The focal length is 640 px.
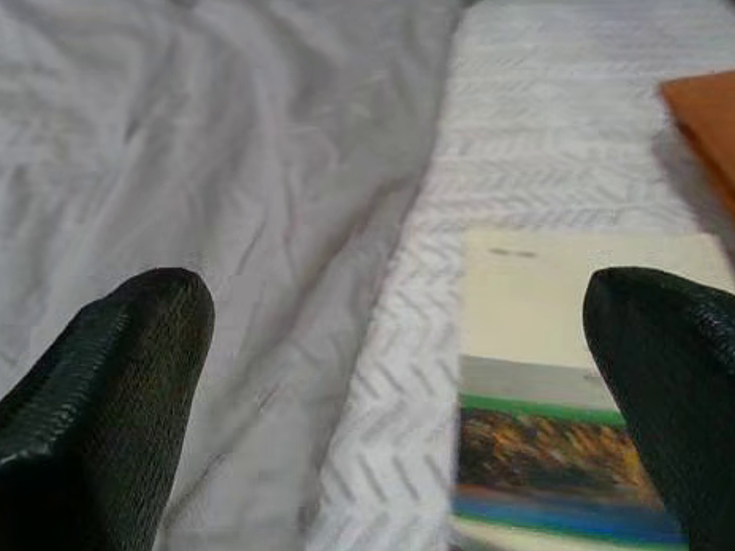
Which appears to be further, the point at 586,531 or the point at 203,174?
the point at 203,174

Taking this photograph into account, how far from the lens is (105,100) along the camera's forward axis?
0.756 m

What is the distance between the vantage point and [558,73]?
785mm

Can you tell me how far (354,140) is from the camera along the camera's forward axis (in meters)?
0.631

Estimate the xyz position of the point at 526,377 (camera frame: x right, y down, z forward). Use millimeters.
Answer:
(106, 68, 434)

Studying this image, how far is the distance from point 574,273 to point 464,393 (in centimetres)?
14.8

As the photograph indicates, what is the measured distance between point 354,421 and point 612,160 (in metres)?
0.391

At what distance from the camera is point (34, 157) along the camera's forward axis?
66.7cm

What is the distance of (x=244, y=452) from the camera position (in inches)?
15.85

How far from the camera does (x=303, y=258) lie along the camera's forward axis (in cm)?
50.1

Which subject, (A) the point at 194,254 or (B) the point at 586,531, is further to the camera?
(A) the point at 194,254

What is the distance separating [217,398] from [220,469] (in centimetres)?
5.2

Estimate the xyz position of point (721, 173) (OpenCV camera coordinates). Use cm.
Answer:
(27.8, -8.0, 50.2)

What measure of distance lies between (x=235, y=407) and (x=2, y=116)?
1.763 feet

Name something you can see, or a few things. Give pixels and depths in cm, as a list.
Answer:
- bed (156,140): 67.7 cm

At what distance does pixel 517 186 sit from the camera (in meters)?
0.611

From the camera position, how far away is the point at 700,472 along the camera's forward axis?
75mm

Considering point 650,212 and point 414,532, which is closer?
point 414,532
